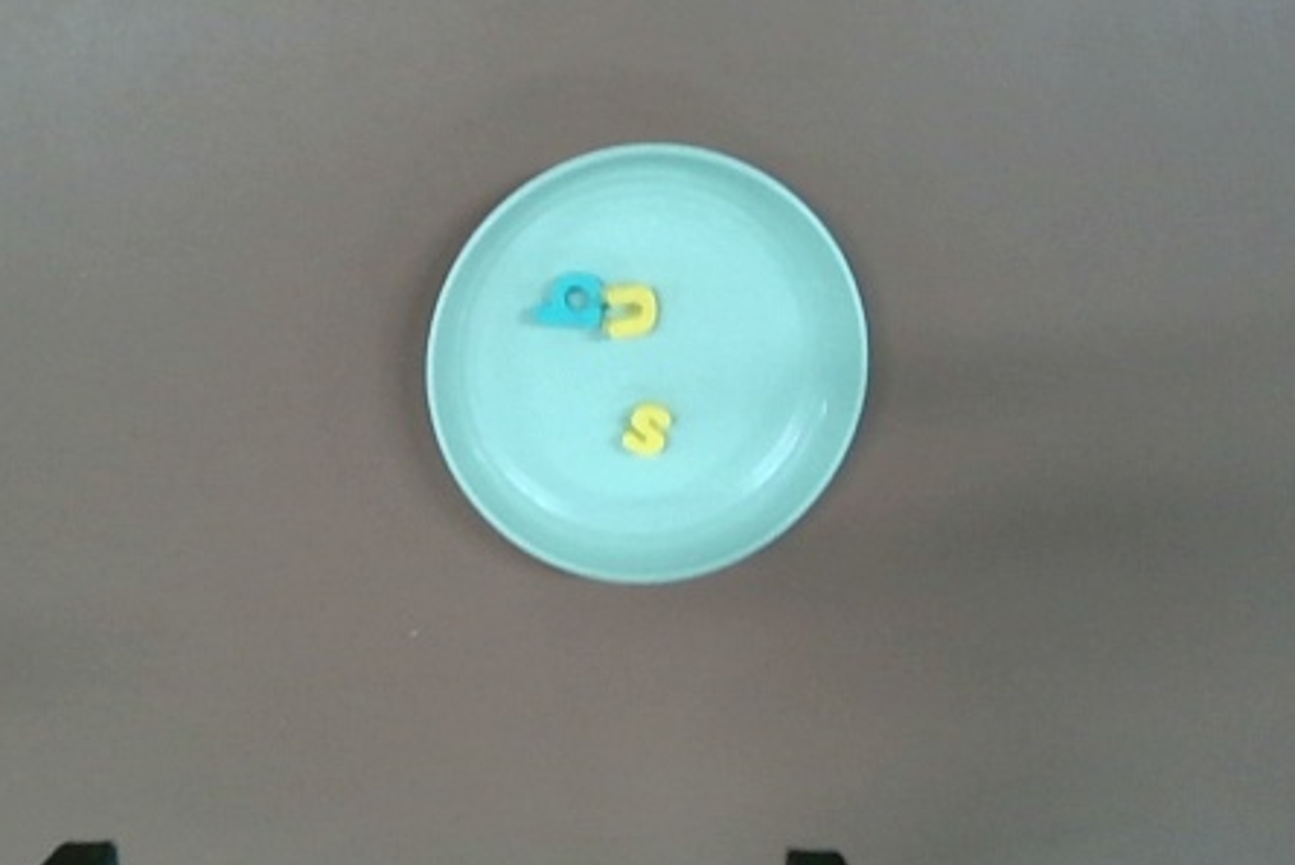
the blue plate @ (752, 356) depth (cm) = 52.3
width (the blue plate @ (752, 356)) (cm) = 19.7
